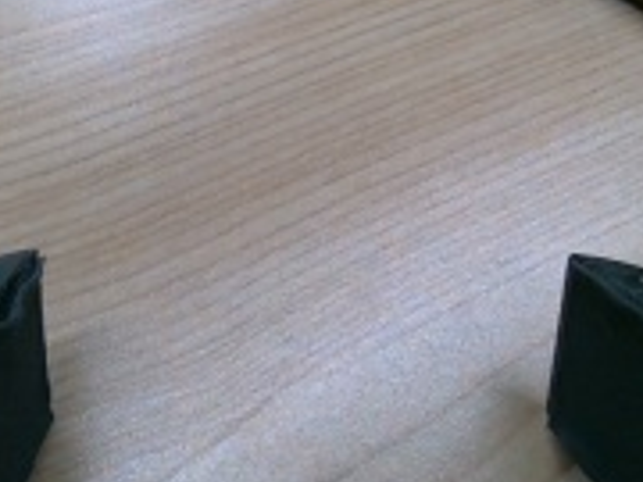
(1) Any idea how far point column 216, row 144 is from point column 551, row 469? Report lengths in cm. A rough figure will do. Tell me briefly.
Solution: Somewhere around 7 centimeters.
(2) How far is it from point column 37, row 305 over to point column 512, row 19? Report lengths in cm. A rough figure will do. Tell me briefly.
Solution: ~11 centimeters
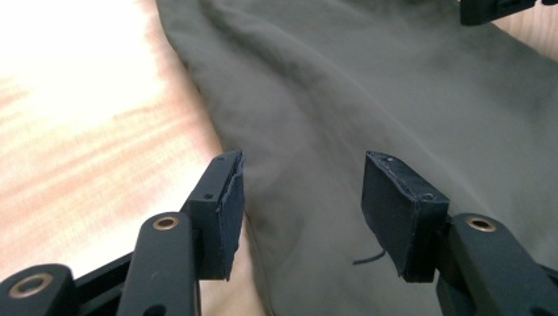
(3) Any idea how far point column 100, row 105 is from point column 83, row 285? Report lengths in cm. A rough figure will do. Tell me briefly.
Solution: Somewhere around 12 centimeters.
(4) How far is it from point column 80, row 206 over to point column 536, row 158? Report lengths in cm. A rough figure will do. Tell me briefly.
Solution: ~29 centimeters
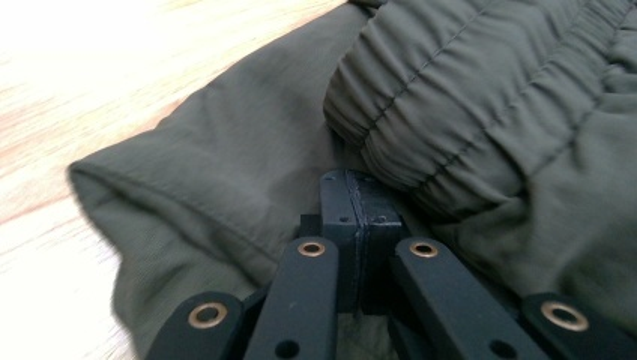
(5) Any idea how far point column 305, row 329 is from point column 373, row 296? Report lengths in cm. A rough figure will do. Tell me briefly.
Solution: Somewhere around 3 centimeters.
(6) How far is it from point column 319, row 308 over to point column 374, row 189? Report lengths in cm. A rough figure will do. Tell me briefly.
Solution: ~4 centimeters
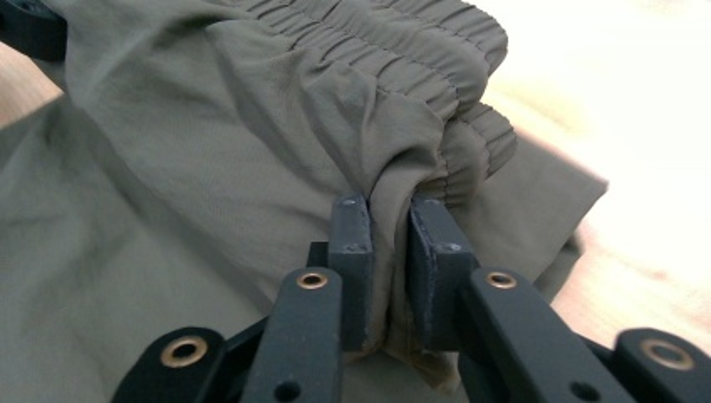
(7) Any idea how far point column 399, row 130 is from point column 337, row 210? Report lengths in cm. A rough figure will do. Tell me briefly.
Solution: Somewhere around 3 centimeters.
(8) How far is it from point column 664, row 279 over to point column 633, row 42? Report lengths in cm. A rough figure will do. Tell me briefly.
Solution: ~17 centimeters
